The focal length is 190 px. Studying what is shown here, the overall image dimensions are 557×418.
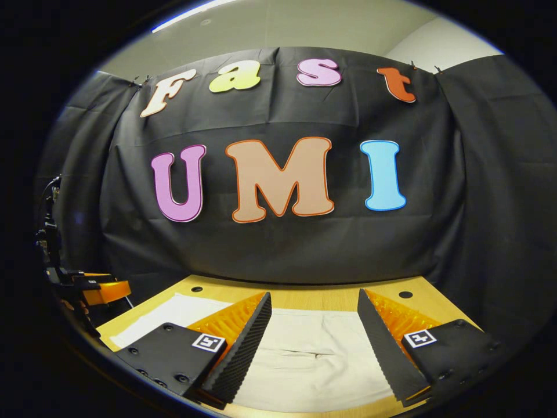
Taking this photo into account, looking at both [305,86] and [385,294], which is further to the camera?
[305,86]

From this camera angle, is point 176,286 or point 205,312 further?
point 176,286

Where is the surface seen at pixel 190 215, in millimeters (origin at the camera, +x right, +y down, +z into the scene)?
(-316, 24, 614)

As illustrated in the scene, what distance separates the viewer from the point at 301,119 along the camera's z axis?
0.618 metres

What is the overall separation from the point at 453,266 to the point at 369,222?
55.0 centimetres

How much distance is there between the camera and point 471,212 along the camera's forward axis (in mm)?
495

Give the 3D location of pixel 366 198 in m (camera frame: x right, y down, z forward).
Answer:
(0.309, -0.045, 0.604)

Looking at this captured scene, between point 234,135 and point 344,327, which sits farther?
point 234,135

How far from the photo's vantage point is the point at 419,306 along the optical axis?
39.0 cm

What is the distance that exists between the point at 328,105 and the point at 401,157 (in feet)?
1.215

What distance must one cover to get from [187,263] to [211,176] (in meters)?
0.430

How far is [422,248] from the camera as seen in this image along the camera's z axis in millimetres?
574

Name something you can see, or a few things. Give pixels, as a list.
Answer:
- trousers (311, 360)

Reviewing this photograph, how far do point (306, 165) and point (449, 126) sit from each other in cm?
80.3

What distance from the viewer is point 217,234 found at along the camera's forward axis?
652 millimetres

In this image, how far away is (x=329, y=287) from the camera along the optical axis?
0.649 metres

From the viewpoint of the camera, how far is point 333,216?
61.6 cm

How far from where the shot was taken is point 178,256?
2.284 feet
